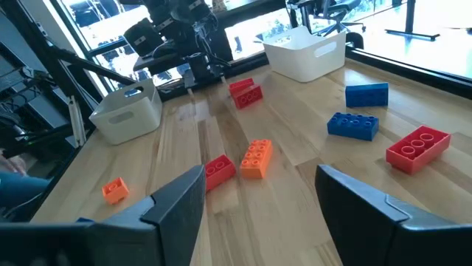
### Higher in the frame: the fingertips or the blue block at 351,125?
The blue block at 351,125 is higher in the frame.

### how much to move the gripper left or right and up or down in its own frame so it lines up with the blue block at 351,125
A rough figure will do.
To line the gripper up with the blue block at 351,125 in its own frame, it should move 147 mm to the right and 54 mm down.

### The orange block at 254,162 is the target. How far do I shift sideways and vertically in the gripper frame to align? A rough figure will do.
You'd move 8 mm to the right and 102 mm down.

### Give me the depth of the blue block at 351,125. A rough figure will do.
Roughly 342 mm.

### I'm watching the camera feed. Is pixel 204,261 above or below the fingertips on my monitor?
In the photo, pixel 204,261 is below the fingertips.

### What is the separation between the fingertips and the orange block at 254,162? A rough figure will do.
Looks like 231 mm.

